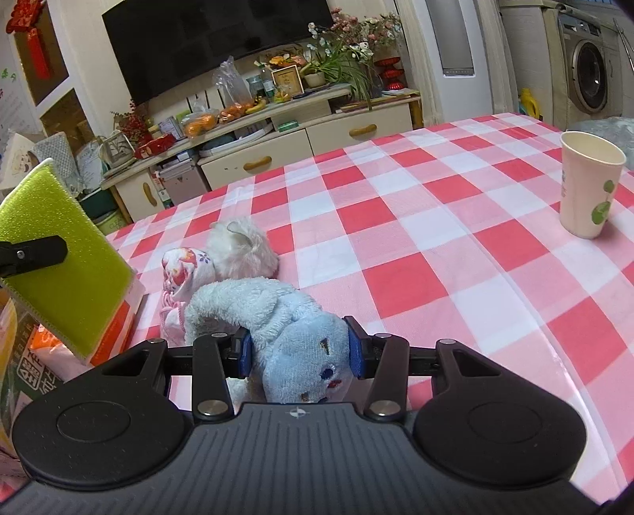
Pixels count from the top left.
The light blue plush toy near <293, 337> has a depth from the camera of 10.1 centimeters.
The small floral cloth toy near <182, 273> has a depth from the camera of 21.5 centimeters.
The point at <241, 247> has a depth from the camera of 23.6 centimeters.
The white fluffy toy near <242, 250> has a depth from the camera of 23.6 centimeters.
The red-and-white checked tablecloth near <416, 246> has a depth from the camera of 23.2 centimeters.
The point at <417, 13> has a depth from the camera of 90.4 centimeters.
